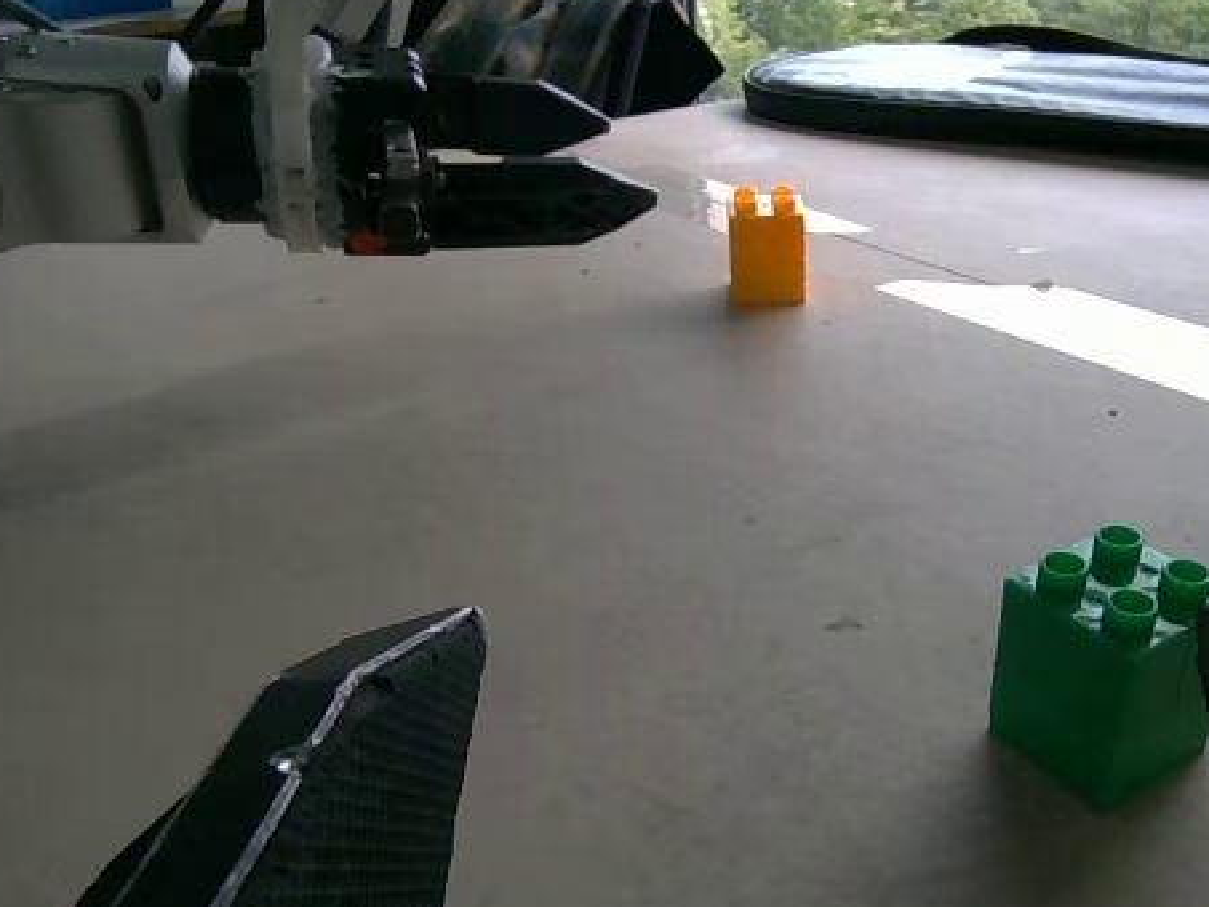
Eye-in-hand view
If a portrait-mode effect kept the foreground crisp and blurred the background, which of the green cube at pixel (1095, 692) or the yellow cube at pixel (767, 238) would end up sharper? Return JSON.
Answer:
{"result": "the green cube"}
If the camera fired its flash, would the green cube at pixel (1095, 692) catch less of that light than the yellow cube at pixel (767, 238)? Return JSON.
Answer:
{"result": "no"}
Suppose a bug flipped the camera feed horizontally. Would the green cube at pixel (1095, 692) then show up to the right or left of the yellow cube at pixel (767, 238)? Return JSON.
Answer:
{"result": "left"}
Moving sideways at a steady speed, the green cube at pixel (1095, 692) would exit the picture slowest by heading which way, right or left? Return JSON.
Answer:
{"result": "left"}
